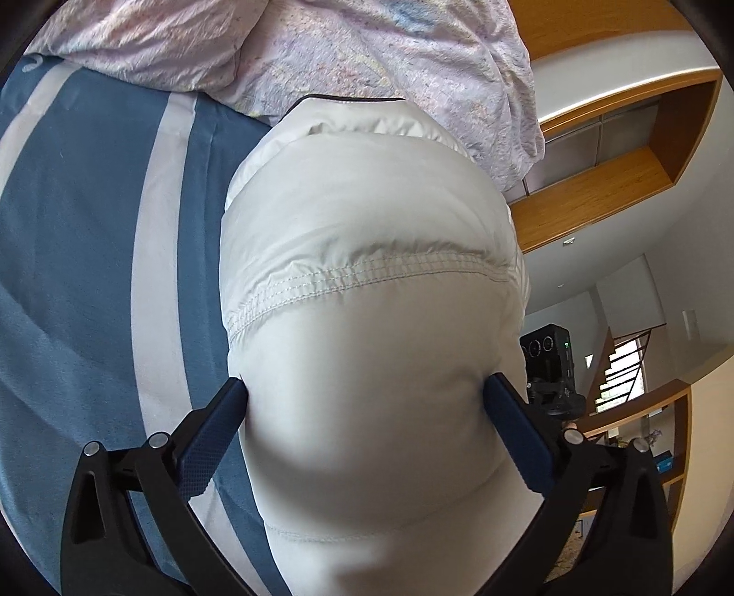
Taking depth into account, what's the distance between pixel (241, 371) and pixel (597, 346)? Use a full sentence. Pixel (241, 371) and pixel (597, 346) are 192.9 inches apart.
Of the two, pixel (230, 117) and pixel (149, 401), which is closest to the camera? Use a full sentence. Of pixel (230, 117) and pixel (149, 401), the lower depth value goes to pixel (149, 401).
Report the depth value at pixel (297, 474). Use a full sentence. The camera's distance to pixel (297, 474) comes out to 3.3 inches.
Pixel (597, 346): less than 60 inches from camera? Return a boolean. false
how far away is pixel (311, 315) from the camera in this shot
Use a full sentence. Pixel (311, 315) lies at roughly 3.7 inches from the camera.
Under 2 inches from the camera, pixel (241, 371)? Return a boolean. false
